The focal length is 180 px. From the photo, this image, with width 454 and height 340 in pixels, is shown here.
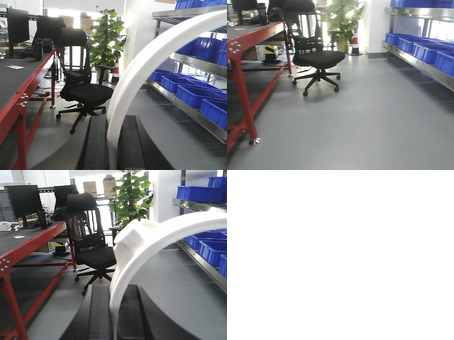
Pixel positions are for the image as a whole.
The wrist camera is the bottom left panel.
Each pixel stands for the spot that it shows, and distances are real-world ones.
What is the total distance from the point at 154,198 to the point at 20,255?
2.407 meters

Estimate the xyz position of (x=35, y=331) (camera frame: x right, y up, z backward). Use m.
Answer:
(-0.673, -0.659, -1.593)

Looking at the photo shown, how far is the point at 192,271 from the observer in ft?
7.564

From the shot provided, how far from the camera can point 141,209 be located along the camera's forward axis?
3.125 m

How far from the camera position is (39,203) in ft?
7.045

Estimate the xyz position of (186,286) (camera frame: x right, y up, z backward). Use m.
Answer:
(0.809, -0.352, -2.018)

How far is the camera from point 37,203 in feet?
6.880

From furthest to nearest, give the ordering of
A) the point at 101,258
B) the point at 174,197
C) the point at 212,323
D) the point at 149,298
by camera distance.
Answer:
the point at 174,197 → the point at 101,258 → the point at 212,323 → the point at 149,298

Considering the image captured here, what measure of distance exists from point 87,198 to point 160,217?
126.6 cm

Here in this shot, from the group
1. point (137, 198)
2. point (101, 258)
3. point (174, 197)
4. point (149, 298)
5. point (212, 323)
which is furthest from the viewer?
point (137, 198)

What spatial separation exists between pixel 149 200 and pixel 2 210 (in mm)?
2278

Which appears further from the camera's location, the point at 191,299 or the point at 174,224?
the point at 191,299

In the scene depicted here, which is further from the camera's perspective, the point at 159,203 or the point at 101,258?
the point at 159,203

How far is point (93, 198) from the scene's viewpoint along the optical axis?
2.211 m

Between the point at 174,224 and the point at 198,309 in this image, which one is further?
the point at 198,309

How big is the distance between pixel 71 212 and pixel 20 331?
1.341 m

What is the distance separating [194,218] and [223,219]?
0.036 feet

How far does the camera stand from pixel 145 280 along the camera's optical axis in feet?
7.227

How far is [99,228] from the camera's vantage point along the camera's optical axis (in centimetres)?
228.6

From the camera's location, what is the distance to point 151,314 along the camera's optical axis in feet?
0.260

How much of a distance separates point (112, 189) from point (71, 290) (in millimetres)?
1975

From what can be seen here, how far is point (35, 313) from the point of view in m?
1.822

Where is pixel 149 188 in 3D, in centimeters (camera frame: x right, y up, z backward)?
(69.5, 130.8, -349.7)
